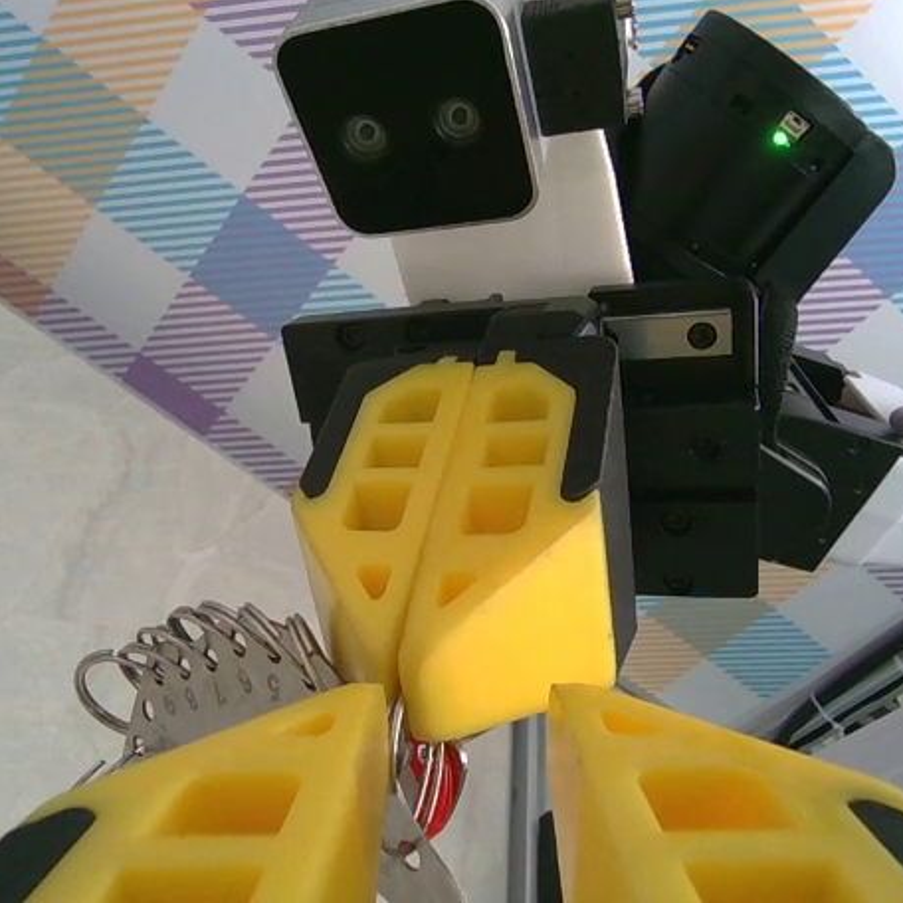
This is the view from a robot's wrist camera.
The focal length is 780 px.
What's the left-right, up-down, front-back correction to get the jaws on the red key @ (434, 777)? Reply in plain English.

0cm to the left, 2cm down and 1cm forward in the hand's frame.

